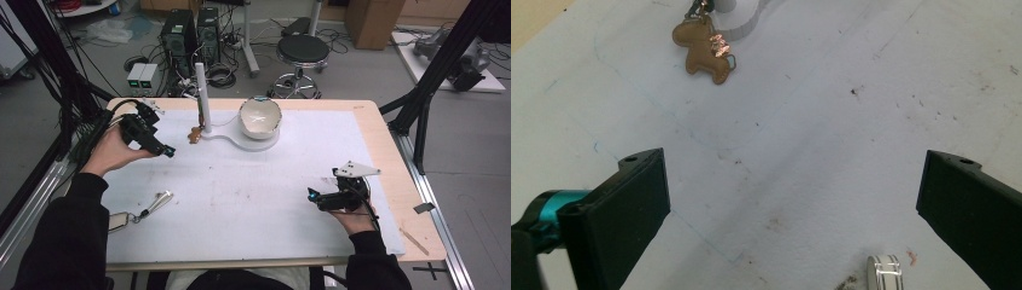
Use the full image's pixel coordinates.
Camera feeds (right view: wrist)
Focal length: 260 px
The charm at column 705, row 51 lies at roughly 21 centimetres from the camera.
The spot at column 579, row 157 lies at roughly 21 centimetres from the camera.
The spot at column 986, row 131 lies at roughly 22 centimetres from the camera.
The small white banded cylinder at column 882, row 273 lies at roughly 17 centimetres from the camera.
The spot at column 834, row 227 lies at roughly 20 centimetres from the camera.
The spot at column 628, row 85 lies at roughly 22 centimetres from the camera.
